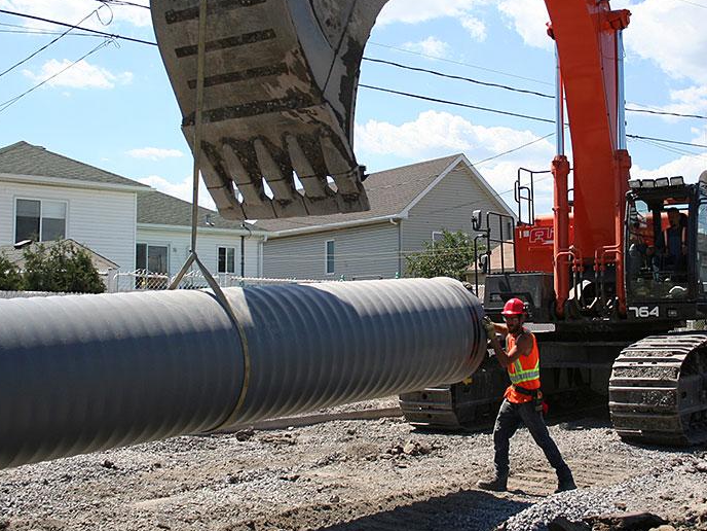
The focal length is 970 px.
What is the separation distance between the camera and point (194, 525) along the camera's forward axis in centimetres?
772

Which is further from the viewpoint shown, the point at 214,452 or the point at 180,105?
the point at 214,452

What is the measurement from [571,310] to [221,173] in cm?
665

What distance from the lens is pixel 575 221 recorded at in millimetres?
12635

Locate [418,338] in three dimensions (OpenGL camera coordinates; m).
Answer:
(0.52, -0.58, -7.77)

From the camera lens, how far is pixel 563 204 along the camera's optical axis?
12638 millimetres

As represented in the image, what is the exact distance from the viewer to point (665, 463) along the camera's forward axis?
395 inches

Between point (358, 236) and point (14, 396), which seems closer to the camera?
point (14, 396)

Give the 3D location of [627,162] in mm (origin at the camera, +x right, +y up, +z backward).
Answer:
(3573, 1347, -12515)

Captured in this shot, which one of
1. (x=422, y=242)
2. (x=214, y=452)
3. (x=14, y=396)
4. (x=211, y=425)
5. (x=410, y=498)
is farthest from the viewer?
(x=422, y=242)

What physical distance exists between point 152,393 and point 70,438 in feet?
1.74

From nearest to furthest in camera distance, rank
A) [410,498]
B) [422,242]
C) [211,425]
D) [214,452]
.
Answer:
[211,425] → [410,498] → [214,452] → [422,242]

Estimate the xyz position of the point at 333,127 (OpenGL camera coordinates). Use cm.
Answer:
(-14, 97, -677)

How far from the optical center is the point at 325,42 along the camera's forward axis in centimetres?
679

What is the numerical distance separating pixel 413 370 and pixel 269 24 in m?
2.98

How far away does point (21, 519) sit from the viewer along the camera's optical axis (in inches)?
322

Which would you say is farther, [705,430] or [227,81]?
[705,430]

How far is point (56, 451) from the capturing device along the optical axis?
19.3 ft

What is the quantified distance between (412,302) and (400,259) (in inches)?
1014

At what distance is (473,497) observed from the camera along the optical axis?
8.37 meters

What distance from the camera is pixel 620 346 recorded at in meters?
12.6

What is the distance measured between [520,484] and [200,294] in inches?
160

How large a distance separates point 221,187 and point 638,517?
3.99m
